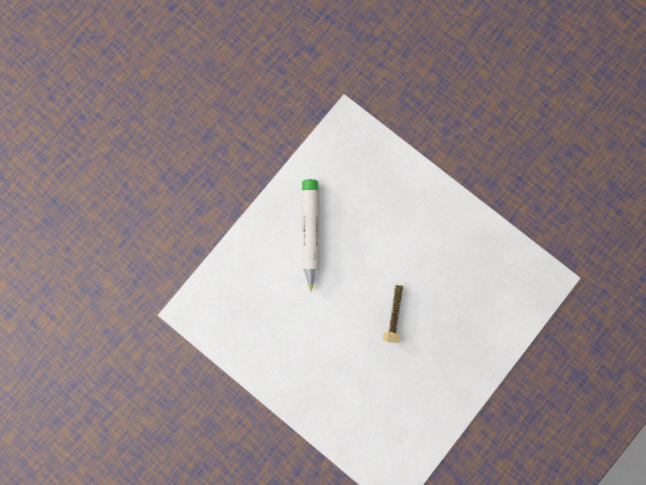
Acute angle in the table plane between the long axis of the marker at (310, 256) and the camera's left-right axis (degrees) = 90
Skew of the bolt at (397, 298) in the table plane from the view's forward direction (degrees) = 10
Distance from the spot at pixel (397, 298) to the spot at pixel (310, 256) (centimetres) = 8.1
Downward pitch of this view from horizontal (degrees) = 82
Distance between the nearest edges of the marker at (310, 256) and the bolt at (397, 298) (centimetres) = 6.5
